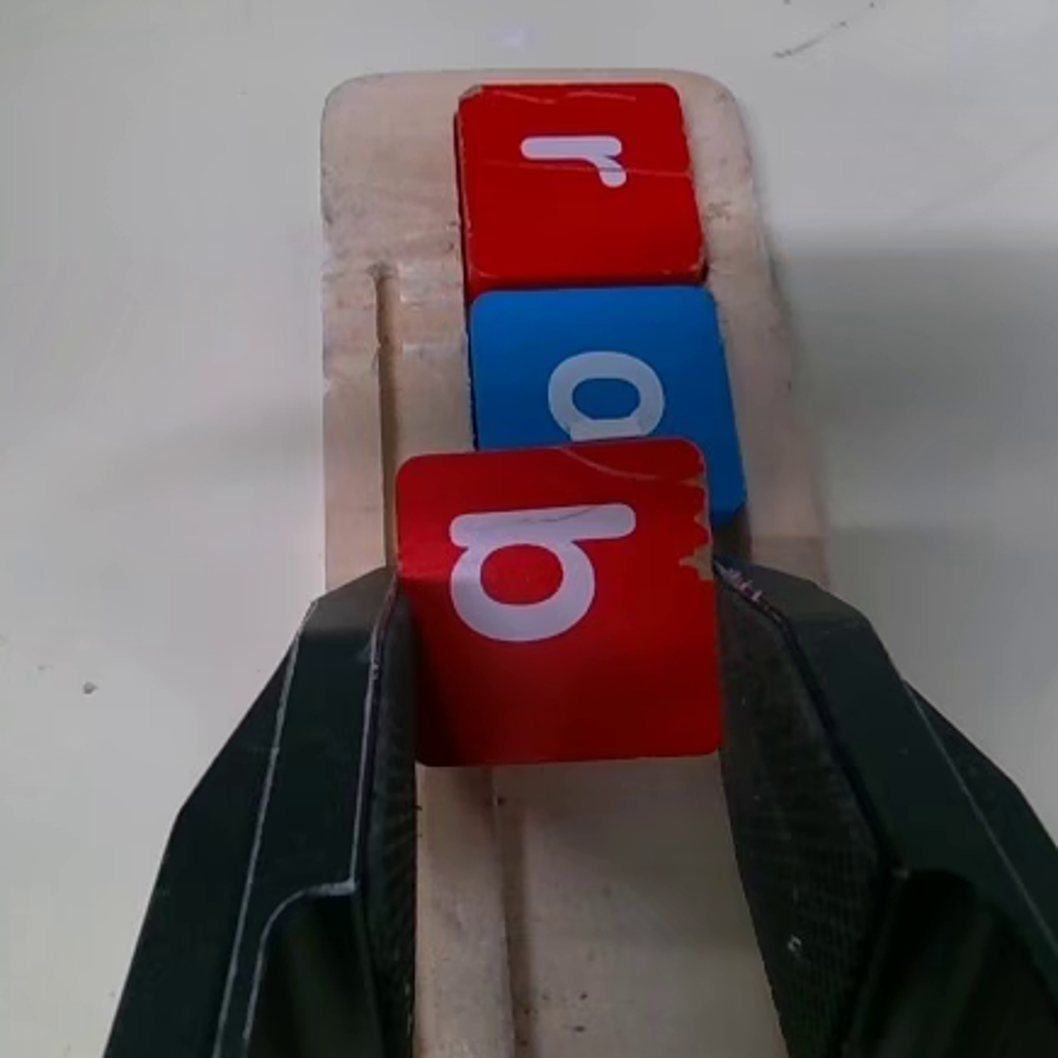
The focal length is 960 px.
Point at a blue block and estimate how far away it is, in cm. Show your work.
Position in the image: (590, 362)
Edge pixels: (477, 411), (731, 401)
Size in the image = √((731 − 477)² + (411 − 401)²) = 254 px
Physical size ≈ 3.2 cm
Distance = focal length × physical size ÷ size in the image = 960 × 3.2 ÷ 254 = 12.1 cm
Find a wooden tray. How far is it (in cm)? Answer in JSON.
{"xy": [590, 976], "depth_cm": 10.6}
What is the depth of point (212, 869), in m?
0.062
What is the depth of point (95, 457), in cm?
13.6
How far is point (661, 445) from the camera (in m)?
0.098
